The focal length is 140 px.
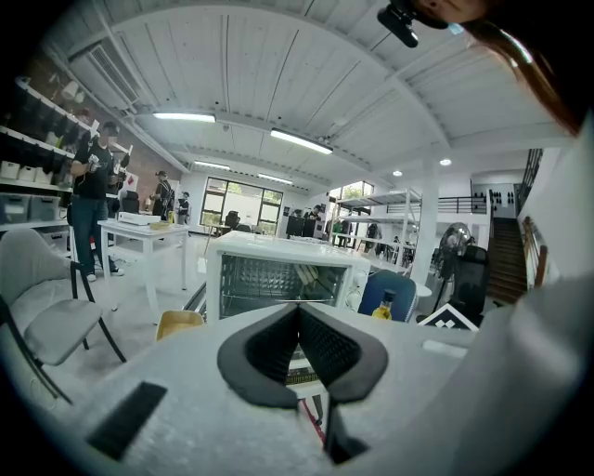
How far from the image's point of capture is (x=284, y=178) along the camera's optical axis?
15.286ft

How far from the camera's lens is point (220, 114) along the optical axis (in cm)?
192.5

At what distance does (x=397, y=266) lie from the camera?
187.0 cm

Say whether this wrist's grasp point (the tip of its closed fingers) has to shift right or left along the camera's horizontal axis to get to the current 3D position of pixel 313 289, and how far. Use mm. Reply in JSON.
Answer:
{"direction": "right", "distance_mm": 54}

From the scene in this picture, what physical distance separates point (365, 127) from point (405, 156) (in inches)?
44.35

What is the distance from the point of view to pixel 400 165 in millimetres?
2466

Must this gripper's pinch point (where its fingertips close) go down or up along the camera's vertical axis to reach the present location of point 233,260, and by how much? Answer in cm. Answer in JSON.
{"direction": "down", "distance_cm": 4.2}

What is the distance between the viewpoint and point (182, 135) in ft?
8.476

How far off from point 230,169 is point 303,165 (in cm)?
241.6

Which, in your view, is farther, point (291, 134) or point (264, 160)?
point (264, 160)

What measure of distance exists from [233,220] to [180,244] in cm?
253.2

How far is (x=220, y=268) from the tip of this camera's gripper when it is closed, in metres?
0.243

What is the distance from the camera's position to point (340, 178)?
4.444m

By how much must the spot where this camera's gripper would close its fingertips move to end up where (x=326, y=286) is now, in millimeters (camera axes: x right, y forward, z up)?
(90, 331, -125)

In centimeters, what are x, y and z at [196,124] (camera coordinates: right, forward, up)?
(-223.7, 224.2, 242.9)

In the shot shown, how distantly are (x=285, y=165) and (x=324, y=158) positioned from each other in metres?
1.413

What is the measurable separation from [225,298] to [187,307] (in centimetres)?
18.2

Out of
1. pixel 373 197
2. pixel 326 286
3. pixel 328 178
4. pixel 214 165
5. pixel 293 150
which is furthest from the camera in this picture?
pixel 328 178

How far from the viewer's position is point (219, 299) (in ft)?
0.955

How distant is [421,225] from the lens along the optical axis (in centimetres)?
190.1

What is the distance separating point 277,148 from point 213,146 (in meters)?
1.887

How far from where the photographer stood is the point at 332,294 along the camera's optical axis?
15.71 inches

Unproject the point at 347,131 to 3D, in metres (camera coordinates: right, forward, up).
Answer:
(0.947, 2.194, 1.891)

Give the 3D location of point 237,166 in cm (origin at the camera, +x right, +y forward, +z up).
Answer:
(-199.1, 422.8, 221.2)

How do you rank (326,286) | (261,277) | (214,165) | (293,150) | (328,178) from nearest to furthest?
(326,286), (261,277), (293,150), (214,165), (328,178)

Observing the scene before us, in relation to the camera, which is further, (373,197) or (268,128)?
(373,197)

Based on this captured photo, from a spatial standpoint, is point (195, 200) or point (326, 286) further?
point (195, 200)
